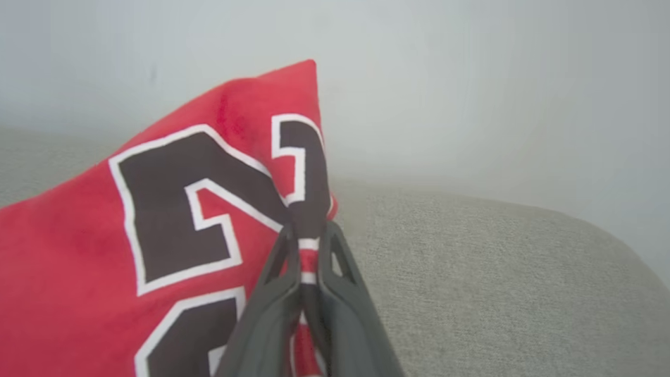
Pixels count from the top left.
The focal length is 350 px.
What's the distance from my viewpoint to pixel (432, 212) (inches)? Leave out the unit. 11.0
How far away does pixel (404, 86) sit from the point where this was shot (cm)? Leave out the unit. 37.3
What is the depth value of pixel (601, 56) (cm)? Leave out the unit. 34.6
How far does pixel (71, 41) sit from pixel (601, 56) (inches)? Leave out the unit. 21.1
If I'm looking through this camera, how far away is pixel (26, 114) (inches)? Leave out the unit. 16.0
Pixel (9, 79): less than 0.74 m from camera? yes
